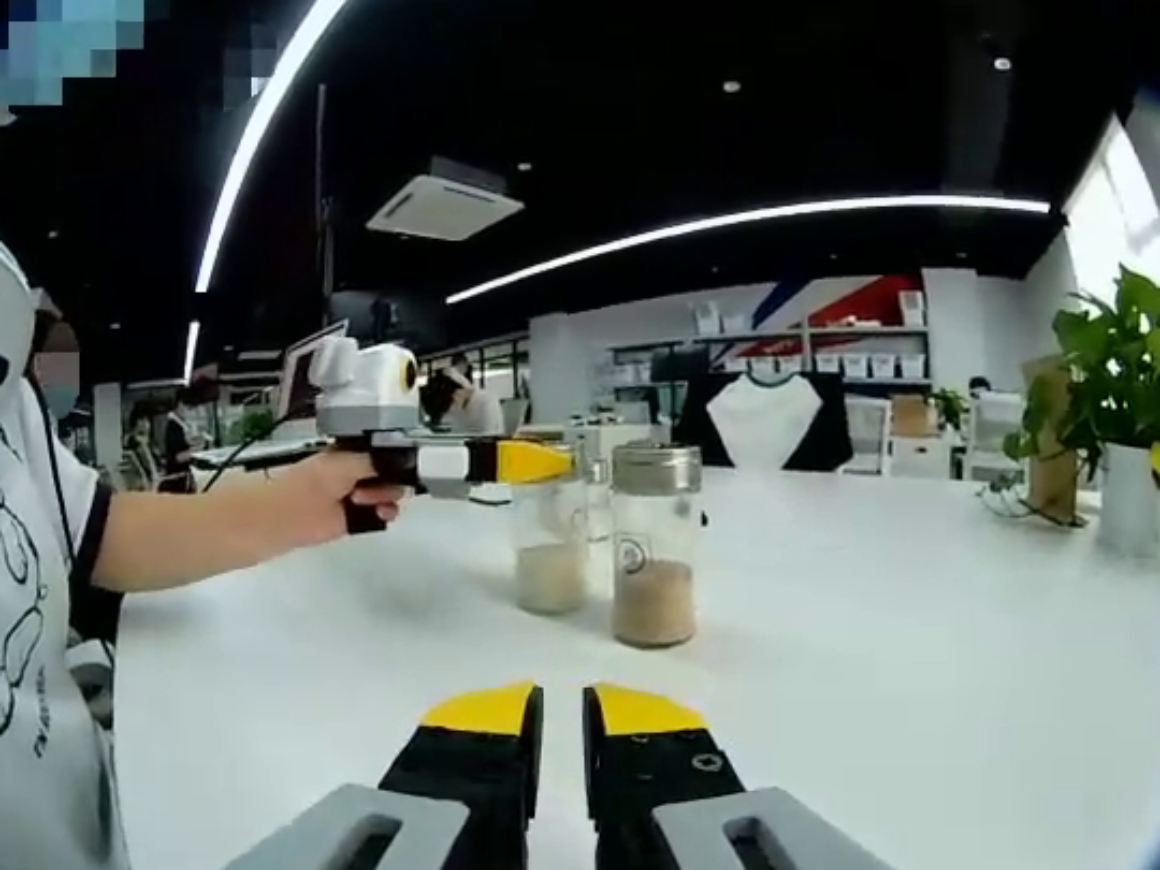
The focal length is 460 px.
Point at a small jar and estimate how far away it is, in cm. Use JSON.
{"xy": [656, 480], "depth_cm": 25.0}
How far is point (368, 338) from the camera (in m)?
1.960
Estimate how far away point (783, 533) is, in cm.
49.2
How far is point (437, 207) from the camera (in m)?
2.885
